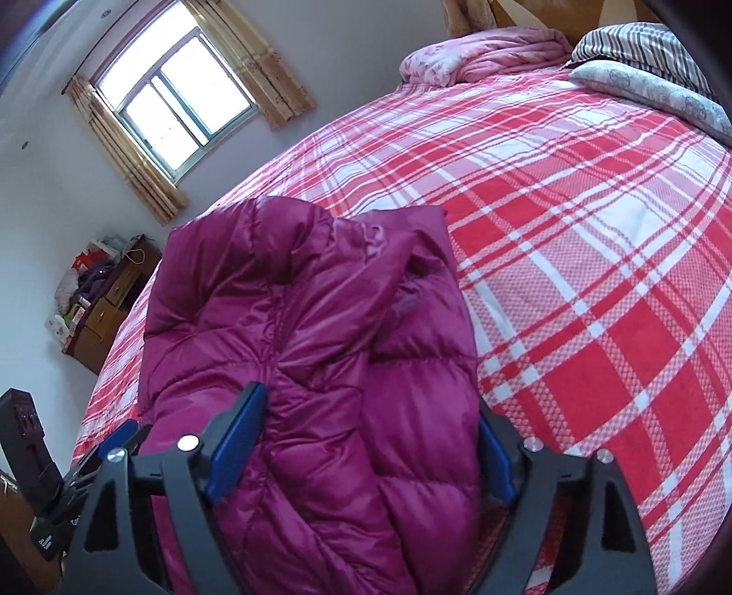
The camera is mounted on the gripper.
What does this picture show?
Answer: A gripper's jaws are around a folded purple puffy garment lying on a bed with a red and white plaid cover.
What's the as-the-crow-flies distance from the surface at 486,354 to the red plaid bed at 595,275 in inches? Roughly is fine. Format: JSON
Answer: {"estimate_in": 3}
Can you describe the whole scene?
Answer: This is a bedroom seen at a tilt, with a purple quilted garment on a plaid bed between the dark jaws of a gripper. A folded pink blanket and pillows lie at the far end of the bed. A bright window with tan curtains is on the back wall, and a wooden piece of furniture with items piled on it stands to the left.
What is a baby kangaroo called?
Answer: A joey
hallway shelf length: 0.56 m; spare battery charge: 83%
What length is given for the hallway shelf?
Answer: The hallway shelf's length is given as 0.56 m.
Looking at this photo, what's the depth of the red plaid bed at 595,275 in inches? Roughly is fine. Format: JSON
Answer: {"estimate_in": 4}
